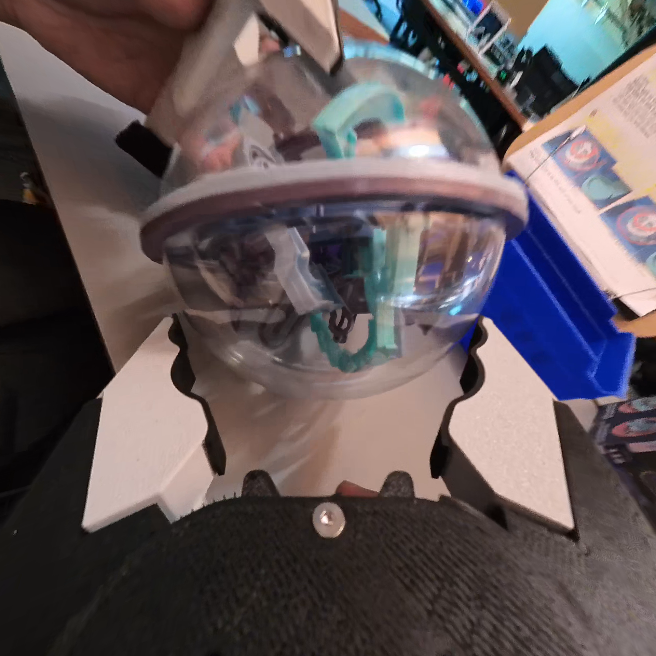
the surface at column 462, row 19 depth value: 3817 millimeters.
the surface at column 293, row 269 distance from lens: 78 millimeters.
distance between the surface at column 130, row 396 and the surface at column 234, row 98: 92 millimeters.
